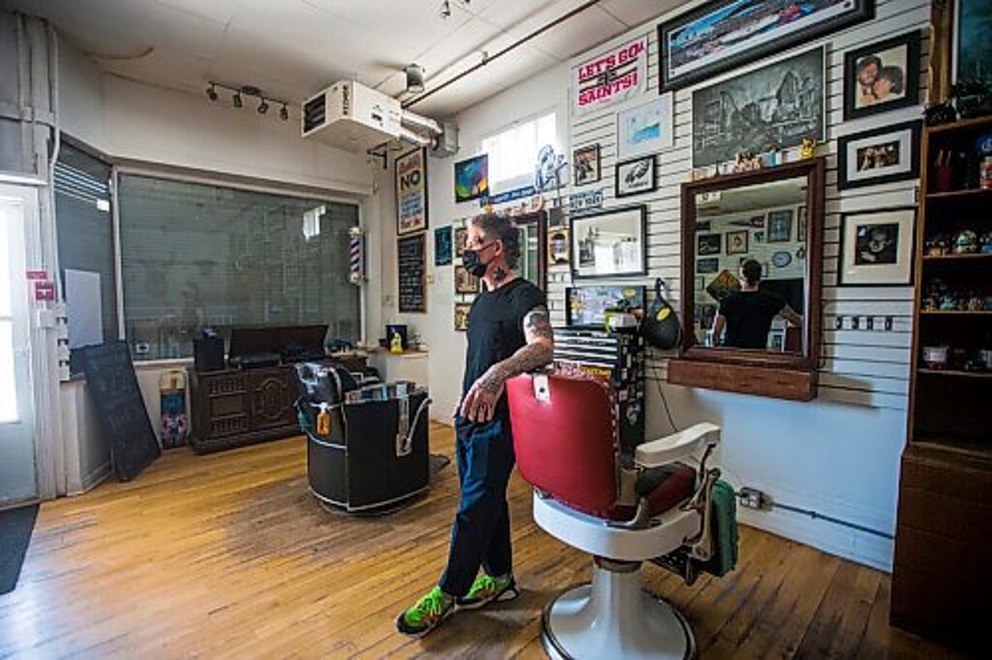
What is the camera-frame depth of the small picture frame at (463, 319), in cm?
478.1
